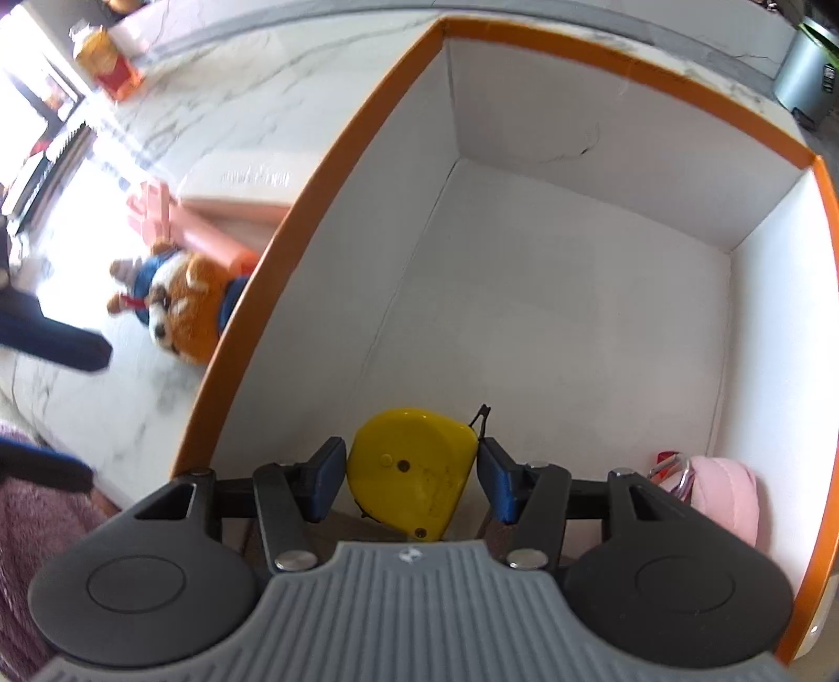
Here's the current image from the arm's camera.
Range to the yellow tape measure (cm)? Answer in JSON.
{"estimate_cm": 12.4}
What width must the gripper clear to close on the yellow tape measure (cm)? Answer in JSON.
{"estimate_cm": 4.0}
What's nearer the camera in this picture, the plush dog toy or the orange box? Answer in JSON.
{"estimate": "orange box"}
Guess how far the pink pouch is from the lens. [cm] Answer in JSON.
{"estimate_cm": 10.9}
